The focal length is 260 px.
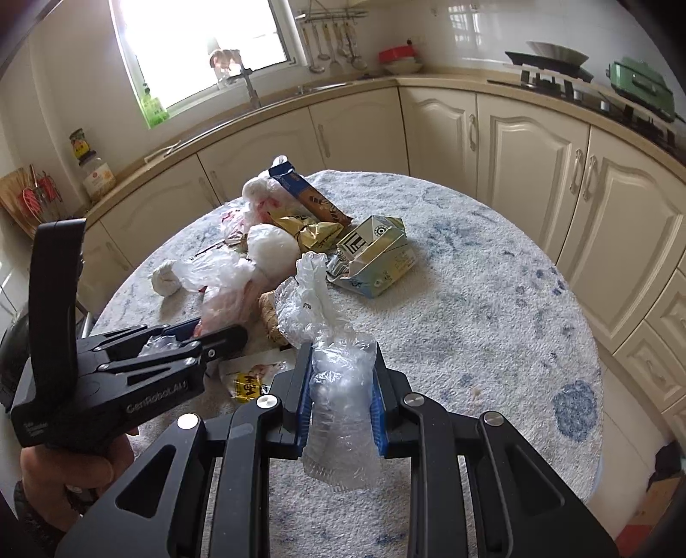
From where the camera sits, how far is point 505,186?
765mm

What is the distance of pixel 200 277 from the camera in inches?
7.61

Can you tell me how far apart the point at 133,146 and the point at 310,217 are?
1.357 m

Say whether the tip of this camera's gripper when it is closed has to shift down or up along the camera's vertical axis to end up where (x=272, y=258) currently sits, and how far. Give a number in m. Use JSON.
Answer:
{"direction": "up", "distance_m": 0.055}

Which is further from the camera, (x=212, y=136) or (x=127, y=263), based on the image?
(x=127, y=263)

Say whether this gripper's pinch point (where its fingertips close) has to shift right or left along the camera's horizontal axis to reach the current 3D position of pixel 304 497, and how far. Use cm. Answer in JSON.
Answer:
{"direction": "left", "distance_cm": 1.9}

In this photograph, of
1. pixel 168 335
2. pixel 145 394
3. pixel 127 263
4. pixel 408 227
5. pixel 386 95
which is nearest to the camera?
pixel 145 394

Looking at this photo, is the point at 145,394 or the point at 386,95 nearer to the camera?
the point at 145,394

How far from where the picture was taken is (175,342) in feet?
0.552

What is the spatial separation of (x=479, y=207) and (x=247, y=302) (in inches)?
9.68

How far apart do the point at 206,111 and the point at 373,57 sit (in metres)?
1.070

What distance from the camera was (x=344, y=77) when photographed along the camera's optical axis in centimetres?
124.9

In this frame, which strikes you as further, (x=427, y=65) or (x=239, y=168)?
(x=427, y=65)

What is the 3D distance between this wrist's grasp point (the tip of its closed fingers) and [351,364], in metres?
0.033

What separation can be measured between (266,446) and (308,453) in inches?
1.19

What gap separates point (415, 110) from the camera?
0.912 m

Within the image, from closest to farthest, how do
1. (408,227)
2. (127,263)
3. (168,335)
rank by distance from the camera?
(168,335), (408,227), (127,263)

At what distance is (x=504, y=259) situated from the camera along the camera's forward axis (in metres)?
0.193

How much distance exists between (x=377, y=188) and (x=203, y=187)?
2.438 ft

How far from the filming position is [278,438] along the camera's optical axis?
6.5cm

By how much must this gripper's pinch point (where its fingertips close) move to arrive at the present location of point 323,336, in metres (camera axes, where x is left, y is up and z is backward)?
(0.007, 0.014, 0.020)

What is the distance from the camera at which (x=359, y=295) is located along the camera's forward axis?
0.205m

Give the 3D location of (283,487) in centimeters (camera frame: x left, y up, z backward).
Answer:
(3.1, -11.7, -11.5)

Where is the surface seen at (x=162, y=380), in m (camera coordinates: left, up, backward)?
(0.088, -0.050, -0.105)

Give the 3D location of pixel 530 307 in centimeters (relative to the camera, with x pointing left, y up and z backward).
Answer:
(-14.1, -1.9, -15.6)

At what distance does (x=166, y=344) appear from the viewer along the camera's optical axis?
16.3 cm

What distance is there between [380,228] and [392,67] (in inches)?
64.45
